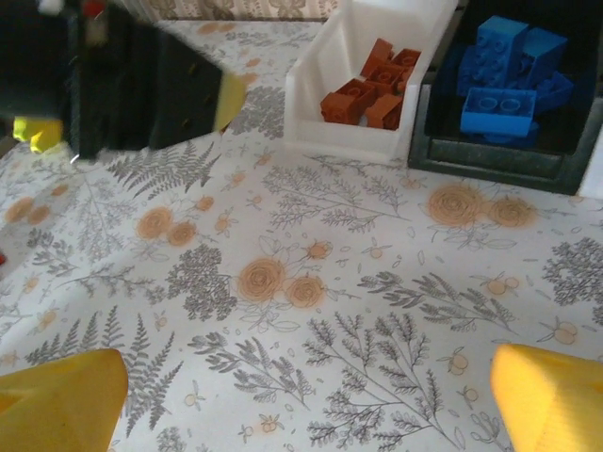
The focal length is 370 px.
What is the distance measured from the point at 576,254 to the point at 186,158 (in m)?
0.387

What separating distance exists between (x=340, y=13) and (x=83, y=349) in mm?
406

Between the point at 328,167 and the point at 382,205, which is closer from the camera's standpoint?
the point at 382,205

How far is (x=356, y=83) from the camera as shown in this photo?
1.264 feet

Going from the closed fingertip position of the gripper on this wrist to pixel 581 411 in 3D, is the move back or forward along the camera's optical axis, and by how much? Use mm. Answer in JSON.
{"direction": "back", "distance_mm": 28}

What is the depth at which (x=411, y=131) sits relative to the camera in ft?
0.969

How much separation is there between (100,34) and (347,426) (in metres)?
0.249

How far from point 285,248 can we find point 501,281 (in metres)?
0.170

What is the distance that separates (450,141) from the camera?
0.932 feet

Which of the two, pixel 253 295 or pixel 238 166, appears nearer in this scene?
pixel 253 295

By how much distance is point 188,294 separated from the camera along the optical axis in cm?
32.0

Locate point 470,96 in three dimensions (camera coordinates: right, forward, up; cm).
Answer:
(13.3, 29.2, 10.3)

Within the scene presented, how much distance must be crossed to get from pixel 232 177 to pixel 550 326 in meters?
0.306

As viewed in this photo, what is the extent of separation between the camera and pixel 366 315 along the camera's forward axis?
27.0 centimetres

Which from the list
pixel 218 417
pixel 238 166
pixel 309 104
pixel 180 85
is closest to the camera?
pixel 180 85

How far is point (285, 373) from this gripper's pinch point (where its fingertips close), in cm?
18.2

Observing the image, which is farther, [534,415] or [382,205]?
[382,205]

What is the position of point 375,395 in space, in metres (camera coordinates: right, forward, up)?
(0.046, 0.238, -0.110)

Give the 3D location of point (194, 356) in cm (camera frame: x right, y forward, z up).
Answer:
(-8.5, 28.5, -10.2)

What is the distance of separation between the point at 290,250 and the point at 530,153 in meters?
0.198

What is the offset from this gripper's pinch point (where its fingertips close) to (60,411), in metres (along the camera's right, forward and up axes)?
(-0.048, -0.023, 0.000)

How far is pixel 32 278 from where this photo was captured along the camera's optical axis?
0.381m

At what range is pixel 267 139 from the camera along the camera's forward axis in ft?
1.357

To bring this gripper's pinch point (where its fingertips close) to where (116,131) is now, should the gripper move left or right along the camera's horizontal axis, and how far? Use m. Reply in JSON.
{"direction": "left", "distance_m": 0.093}

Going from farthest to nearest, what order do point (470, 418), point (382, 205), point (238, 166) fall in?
point (238, 166)
point (382, 205)
point (470, 418)

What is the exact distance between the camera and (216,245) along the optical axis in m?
0.345

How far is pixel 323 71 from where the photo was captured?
37.7 centimetres
